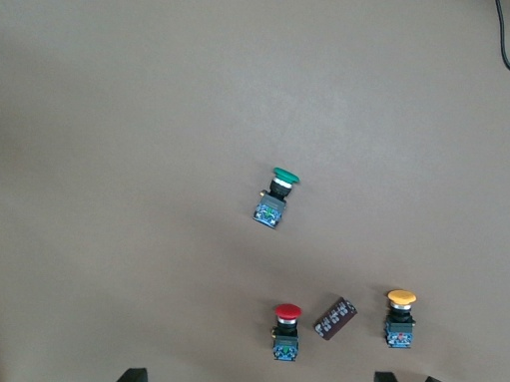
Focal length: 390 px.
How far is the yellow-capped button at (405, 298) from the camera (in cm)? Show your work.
Real size: about 3.7 cm
Edges: (388, 298), (415, 298)
Size in pixels = 415 - 388 = 27 px
Depth = focal length * real size / size in pixels = 390 * 3.7 / 27 = 53.4 cm
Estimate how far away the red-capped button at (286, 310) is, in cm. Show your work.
Real size: about 3.8 cm
Edges: (275, 309), (300, 313)
Size in pixels = sqrt((300 - 275)^2 + (313 - 309)^2) = 25 px
Depth = focal length * real size / size in pixels = 390 * 3.8 / 25 = 59.3 cm
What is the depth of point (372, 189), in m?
0.547
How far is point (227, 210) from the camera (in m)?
0.560
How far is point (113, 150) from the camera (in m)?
0.549
